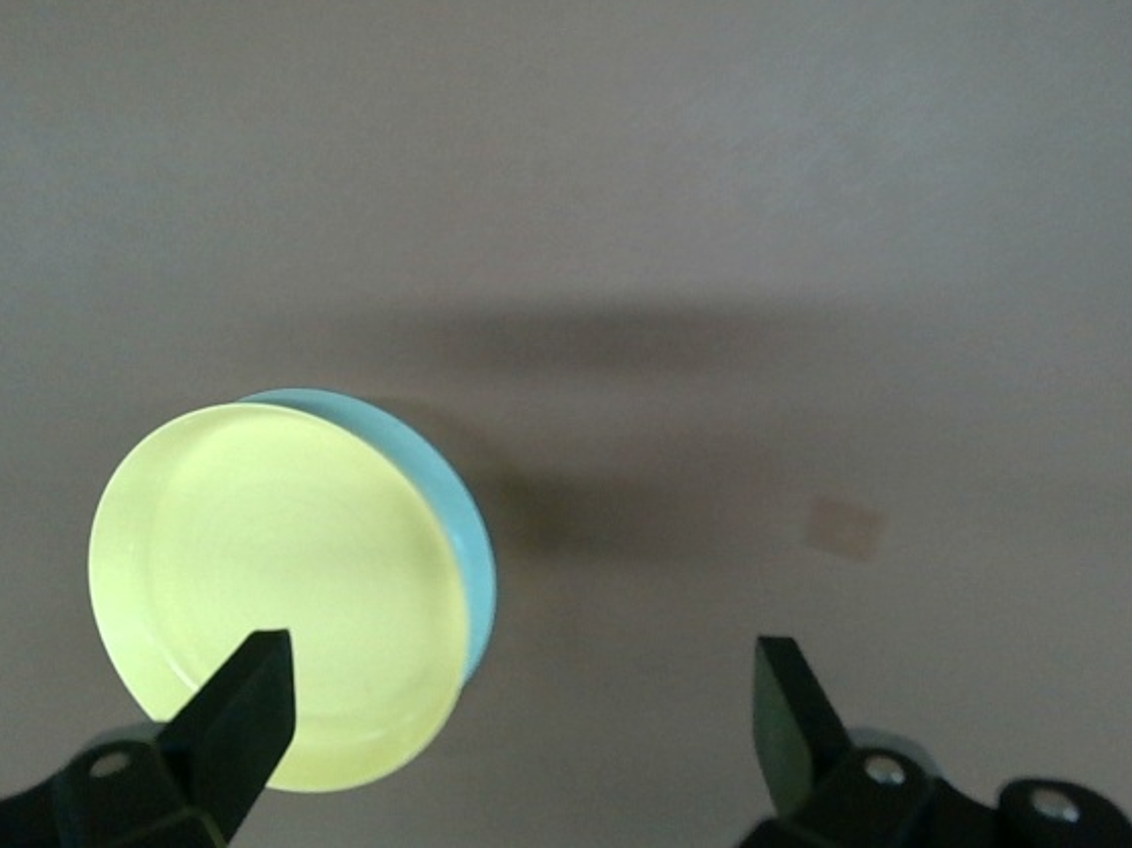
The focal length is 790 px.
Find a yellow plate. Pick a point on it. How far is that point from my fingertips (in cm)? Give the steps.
Where the fingertips would meet: pixel (530, 650), depth ≈ 16.4 cm
Yellow plate: pixel (250, 515), depth ≈ 35.9 cm
Forward = object depth - fingertip depth = 35.9 - 16.4 = 19.5 cm
Right of the fingertips ≈ -14.2 cm
Down from the fingertips ≈ 0.9 cm
Distance = sqrt(forward^2 + right^2 + down^2) = sqrt(19.5^2 + (-14.2)^2 + 0.9^2) = 24.1 cm
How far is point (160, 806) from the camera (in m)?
0.097
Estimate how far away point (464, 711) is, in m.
0.384
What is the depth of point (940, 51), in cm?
29.4
